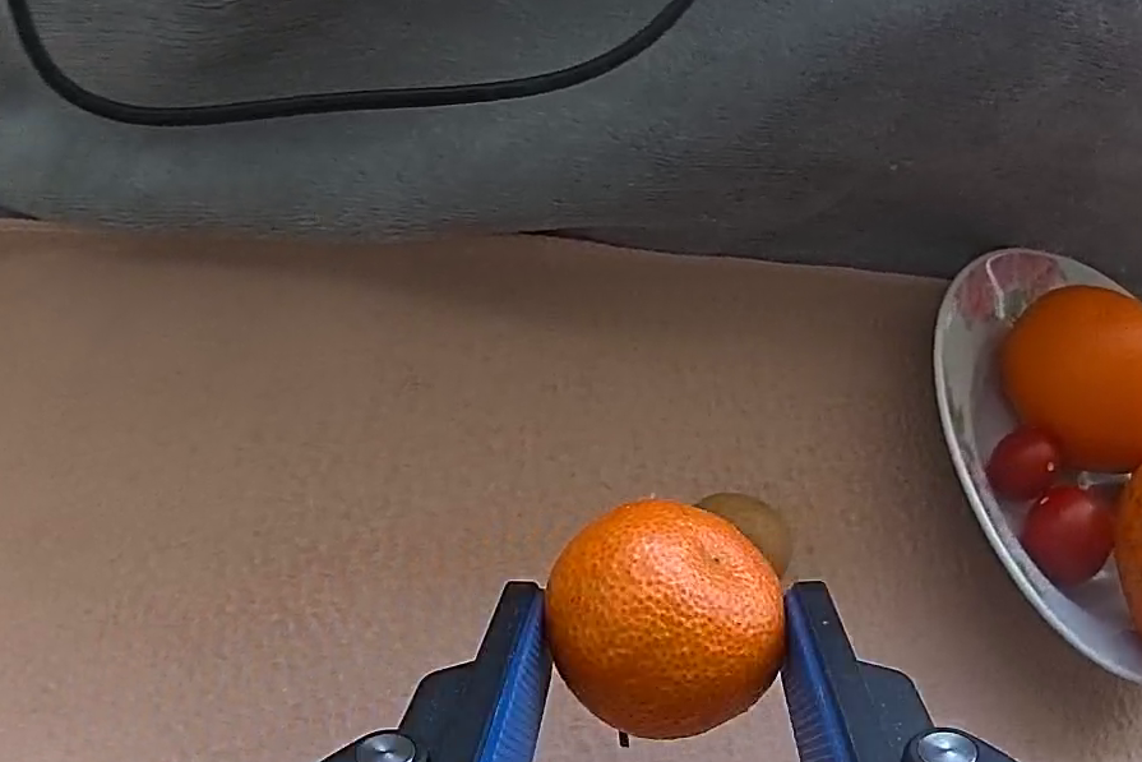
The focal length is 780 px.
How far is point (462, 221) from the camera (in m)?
0.21
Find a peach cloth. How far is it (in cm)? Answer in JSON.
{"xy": [26, 523], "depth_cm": 15.0}
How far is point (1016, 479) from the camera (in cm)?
24.1
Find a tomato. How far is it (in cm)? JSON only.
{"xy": [1067, 535], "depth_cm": 22.6}
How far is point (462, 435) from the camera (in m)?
0.21
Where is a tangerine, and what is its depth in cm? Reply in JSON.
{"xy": [664, 604], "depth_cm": 10.1}
